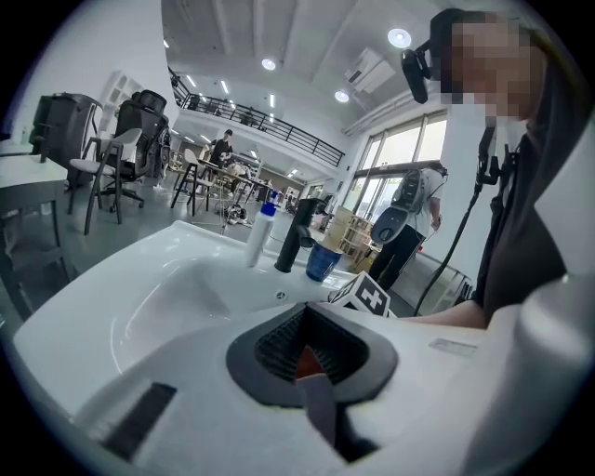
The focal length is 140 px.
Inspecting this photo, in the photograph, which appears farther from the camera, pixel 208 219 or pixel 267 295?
pixel 208 219

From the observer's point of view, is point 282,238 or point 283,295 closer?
point 283,295

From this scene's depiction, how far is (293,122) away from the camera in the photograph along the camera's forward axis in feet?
16.86

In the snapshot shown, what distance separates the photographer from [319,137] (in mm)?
5501

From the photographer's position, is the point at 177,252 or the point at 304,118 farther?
the point at 304,118

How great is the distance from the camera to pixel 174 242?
231mm

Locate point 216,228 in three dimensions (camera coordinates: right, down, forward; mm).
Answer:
(-1019, -65, 1520)

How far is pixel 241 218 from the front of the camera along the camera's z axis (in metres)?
2.12

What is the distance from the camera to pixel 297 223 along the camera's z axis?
0.31 meters

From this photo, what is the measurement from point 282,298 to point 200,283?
5.59 inches

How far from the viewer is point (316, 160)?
18.141 feet

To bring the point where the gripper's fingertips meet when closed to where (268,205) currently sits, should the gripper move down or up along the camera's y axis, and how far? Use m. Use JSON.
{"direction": "up", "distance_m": 0.110}

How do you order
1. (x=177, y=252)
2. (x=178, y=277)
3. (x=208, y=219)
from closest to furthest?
(x=178, y=277)
(x=177, y=252)
(x=208, y=219)

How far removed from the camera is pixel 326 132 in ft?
17.89

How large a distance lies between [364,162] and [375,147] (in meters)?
0.69

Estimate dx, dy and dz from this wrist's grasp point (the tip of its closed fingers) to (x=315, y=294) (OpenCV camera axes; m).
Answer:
(0.023, 0.081, 0.185)

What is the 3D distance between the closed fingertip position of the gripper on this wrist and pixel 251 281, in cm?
17.8

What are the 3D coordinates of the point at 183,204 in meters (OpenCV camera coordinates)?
(-1.757, -0.428, 1.707)

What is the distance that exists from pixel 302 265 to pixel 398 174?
4.02m

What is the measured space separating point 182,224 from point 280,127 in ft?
22.00

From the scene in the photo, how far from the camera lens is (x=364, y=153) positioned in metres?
4.86

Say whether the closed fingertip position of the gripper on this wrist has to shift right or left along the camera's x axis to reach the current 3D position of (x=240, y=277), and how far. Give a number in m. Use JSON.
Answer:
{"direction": "left", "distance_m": 0.123}

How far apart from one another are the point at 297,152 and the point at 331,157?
1.63 meters

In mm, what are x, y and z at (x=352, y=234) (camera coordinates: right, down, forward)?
(1145, 23, 3047)

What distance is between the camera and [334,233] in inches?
14.76

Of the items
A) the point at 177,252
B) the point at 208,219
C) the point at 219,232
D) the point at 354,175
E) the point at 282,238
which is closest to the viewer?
the point at 177,252

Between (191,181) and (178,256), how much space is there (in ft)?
6.16
